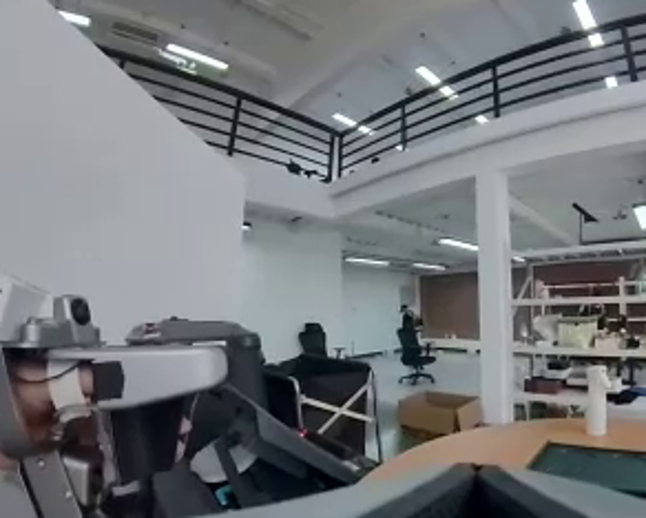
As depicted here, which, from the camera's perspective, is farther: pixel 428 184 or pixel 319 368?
pixel 428 184

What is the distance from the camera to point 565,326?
2144mm

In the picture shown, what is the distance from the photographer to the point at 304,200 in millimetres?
4409

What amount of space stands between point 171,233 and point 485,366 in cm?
249.3

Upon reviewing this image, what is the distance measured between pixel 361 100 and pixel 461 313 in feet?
16.332

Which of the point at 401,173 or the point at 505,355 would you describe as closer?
the point at 505,355

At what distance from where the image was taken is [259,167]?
412.4 cm

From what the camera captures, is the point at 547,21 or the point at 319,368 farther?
the point at 547,21

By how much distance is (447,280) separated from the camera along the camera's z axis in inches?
223.41

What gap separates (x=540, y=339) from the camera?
2371mm

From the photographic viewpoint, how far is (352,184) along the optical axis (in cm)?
409.9

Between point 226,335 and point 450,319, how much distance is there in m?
4.983

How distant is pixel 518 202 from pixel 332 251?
129.09 inches

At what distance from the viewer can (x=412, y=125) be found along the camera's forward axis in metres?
3.749

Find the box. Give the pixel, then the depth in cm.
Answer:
(600, 465), 36.6 cm

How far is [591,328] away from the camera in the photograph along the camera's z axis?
204.3 centimetres

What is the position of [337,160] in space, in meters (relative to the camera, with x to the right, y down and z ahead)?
(0.157, -1.396, 4.906)

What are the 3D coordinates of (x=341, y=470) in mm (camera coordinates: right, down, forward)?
(10, 473, 702)
